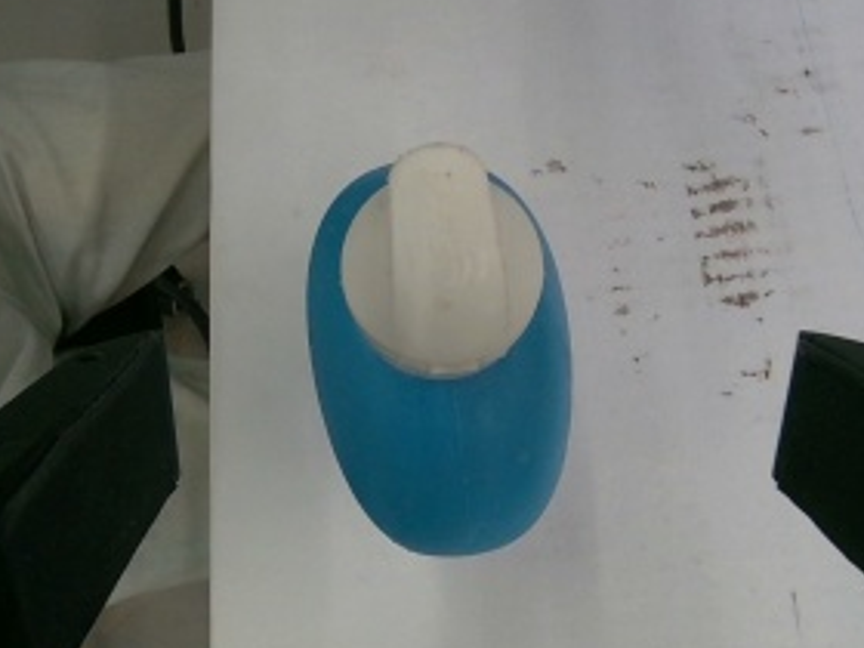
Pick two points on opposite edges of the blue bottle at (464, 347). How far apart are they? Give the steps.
Real size ≈ 5.1 cm
Opposite edges: (314, 377), (566, 327)
Size in the image = √((566 − 314)² + (377 − 327)²) = 257 px
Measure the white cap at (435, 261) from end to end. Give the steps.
Real size ≈ 3.2 cm
Opposite edges: (372, 198), (514, 340)
Size in the image = √((514 − 372)² + (340 − 198)²) = 201 px
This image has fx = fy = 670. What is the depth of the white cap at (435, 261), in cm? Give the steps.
Distance from the camera = focal length × real size / size in the image = 670 × 3.2 / 201 = 10.7 cm
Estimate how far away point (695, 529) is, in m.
0.279
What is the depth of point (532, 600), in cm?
27.3
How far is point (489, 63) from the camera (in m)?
0.330
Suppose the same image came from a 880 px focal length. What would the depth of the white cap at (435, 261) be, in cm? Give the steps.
Distance from the camera = focal length × real size / size in the image = 880 × 3.2 / 201 = 14.0 cm
